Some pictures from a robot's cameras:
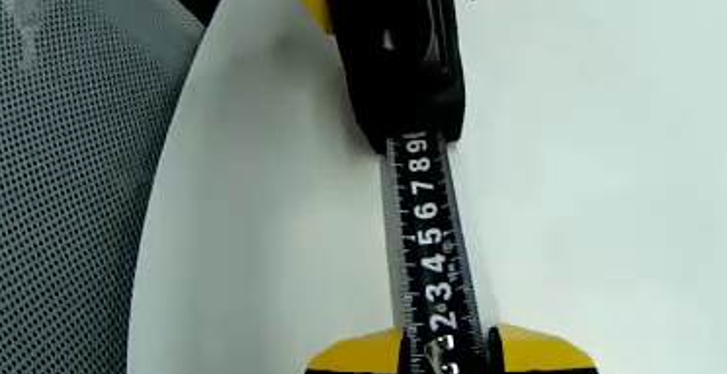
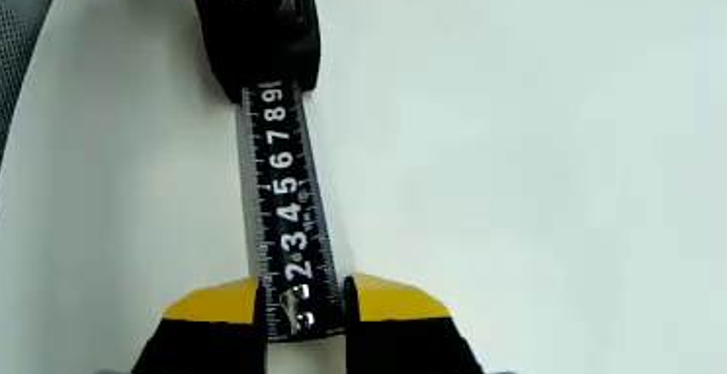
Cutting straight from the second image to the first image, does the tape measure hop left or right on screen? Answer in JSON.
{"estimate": "right"}

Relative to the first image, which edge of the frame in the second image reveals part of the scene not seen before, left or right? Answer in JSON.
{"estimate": "right"}

